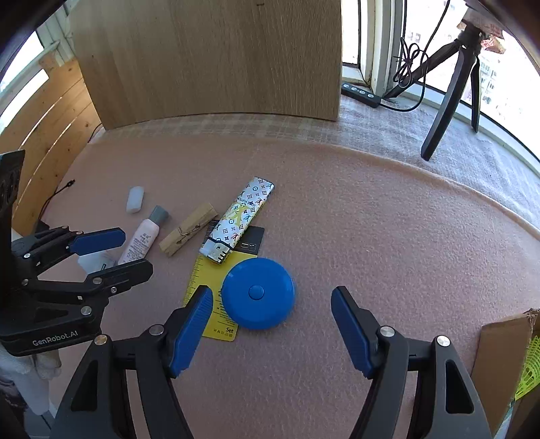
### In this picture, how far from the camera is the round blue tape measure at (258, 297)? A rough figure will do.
approximately 13 cm

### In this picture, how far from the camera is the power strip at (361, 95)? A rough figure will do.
approximately 23 cm

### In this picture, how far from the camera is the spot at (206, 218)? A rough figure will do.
approximately 18 cm

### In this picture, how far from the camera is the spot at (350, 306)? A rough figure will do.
approximately 9 cm

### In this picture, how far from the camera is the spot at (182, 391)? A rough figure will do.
approximately 12 cm

